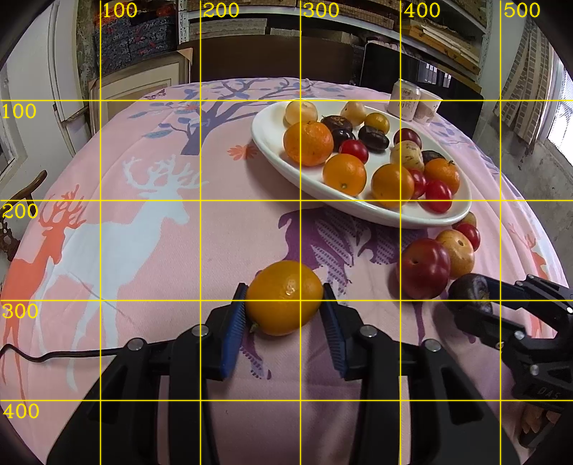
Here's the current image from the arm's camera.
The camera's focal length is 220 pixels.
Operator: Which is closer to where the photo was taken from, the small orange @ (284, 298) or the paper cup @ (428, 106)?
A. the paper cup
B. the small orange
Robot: B. the small orange
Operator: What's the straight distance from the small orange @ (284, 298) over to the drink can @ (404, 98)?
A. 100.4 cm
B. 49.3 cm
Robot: B. 49.3 cm
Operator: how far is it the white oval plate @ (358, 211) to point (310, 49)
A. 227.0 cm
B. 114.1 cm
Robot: B. 114.1 cm
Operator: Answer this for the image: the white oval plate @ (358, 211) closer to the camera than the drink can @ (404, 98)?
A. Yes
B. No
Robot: A. Yes
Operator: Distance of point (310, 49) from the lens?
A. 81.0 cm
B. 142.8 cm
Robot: A. 81.0 cm
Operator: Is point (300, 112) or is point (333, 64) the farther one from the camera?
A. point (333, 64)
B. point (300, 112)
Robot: A. point (333, 64)
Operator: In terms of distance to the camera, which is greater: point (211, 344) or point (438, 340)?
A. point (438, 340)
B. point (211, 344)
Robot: A. point (438, 340)
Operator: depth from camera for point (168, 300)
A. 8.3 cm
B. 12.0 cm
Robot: B. 12.0 cm
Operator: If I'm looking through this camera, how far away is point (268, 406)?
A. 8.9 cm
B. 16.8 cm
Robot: A. 8.9 cm
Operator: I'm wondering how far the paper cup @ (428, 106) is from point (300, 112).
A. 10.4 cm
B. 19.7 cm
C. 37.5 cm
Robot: C. 37.5 cm
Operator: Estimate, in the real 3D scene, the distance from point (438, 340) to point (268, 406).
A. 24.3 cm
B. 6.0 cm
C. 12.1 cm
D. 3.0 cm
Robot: C. 12.1 cm
